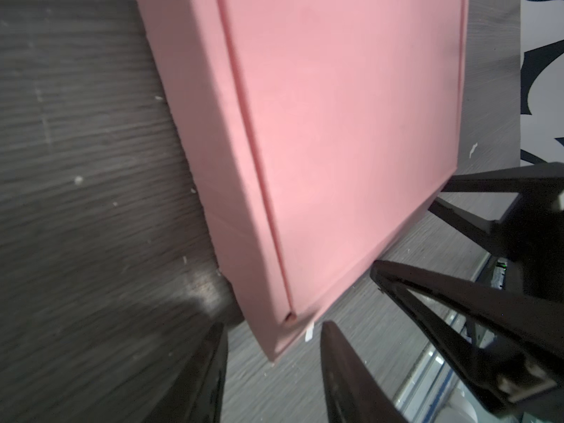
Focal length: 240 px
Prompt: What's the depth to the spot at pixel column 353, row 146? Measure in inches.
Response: 3.5 in

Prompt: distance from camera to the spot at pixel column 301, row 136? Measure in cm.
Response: 7.1 cm

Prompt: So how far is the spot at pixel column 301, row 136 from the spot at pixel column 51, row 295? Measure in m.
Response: 0.089 m

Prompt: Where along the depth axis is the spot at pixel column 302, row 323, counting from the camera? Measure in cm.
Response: 9.2 cm

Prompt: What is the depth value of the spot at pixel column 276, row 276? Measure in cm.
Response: 7.9 cm

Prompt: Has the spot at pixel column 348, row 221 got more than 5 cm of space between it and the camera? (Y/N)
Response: Y

